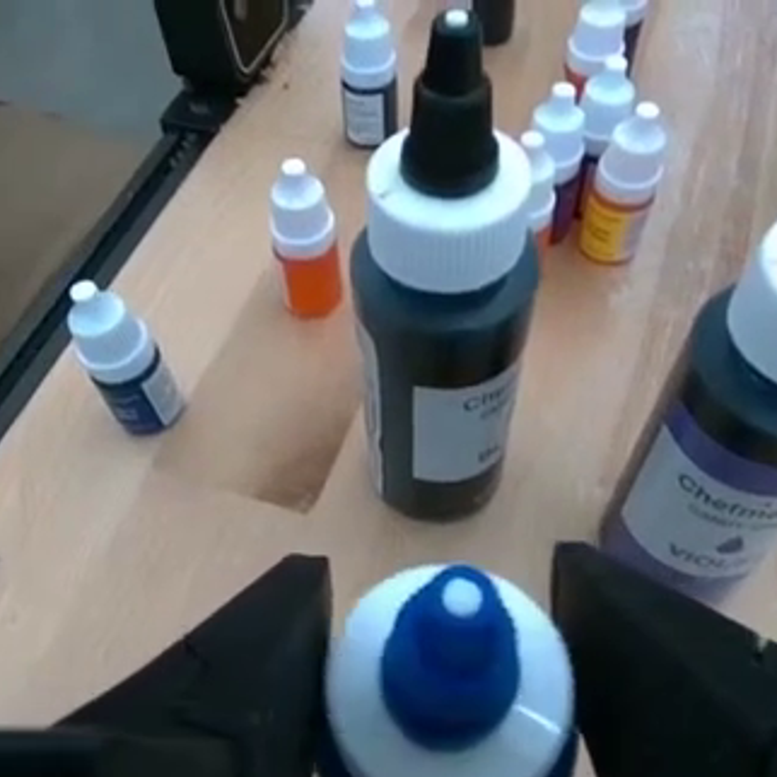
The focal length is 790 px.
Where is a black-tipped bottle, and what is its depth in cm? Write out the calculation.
Location: (442, 261)
Edges: (351, 264), (536, 264)
Apparent size = 536 - 351 = 185 px
True size ≈ 3.2 cm
Distance from the camera = focal length × true size / apparent size = 790 × 3.2 / 185 = 13.7 cm
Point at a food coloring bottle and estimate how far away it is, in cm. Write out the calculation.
Location: (114, 348)
Edges: (89, 373), (150, 339)
Apparent size = √((150 - 89)² + (373 - 339)²) = 70 px
True size ≈ 1.7 cm
Distance from the camera = focal length × true size / apparent size = 790 × 1.7 / 70 = 19.2 cm
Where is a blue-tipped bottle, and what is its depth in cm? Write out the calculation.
Location: (452, 739)
Edges: (329, 715), (573, 715)
Apparent size = 573 - 329 = 244 px
True size ≈ 2.6 cm
Distance from the camera = focal length × true size / apparent size = 790 × 2.6 / 244 = 8.4 cm
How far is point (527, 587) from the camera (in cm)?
18.5
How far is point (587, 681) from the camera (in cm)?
9.3
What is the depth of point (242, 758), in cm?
6.0
